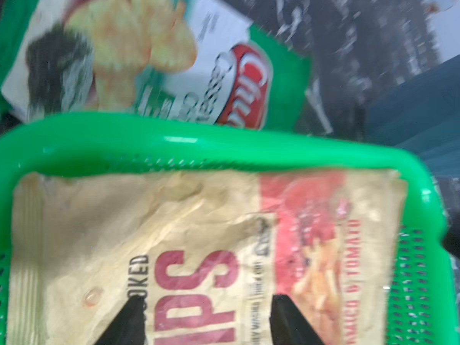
Pointing the fingers straight at the green basket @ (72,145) calls for a shift of 0.070 meters to the left and 0.037 meters up.
The separation between the fingertips and the tan chip bag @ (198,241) measures 0.070 meters.
Ignoring sideways offset, the green basket is ahead of the fingertips along the gripper's axis by 0.057 meters.
